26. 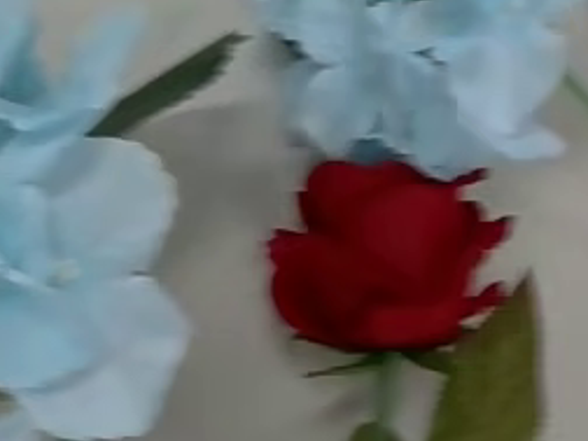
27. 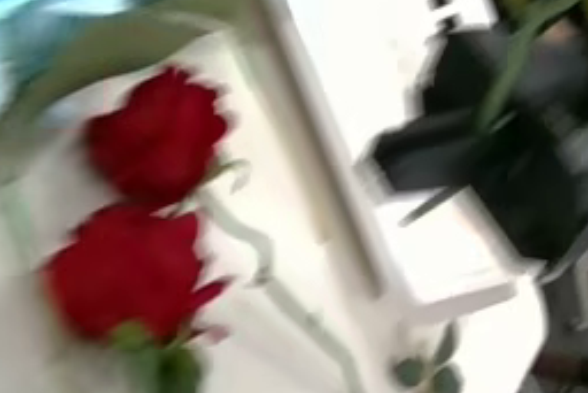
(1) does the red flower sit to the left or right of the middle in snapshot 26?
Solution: right
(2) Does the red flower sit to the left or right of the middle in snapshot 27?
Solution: left
